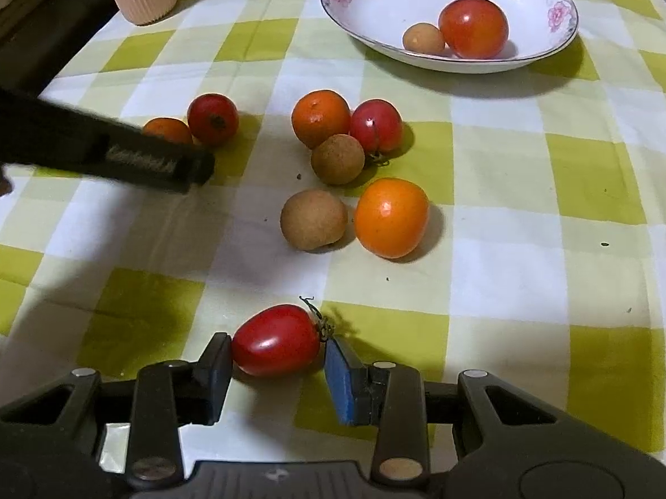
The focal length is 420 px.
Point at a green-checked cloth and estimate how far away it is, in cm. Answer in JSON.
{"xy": [569, 271], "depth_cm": 15.6}
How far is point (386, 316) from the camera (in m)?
0.169
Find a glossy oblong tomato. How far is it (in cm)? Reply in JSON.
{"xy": [471, 24], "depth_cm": 19.5}
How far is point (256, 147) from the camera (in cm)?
23.2
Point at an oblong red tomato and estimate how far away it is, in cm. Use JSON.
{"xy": [277, 342], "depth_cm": 13.4}
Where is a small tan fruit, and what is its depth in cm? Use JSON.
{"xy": [315, 217], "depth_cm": 17.8}
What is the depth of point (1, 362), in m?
0.192
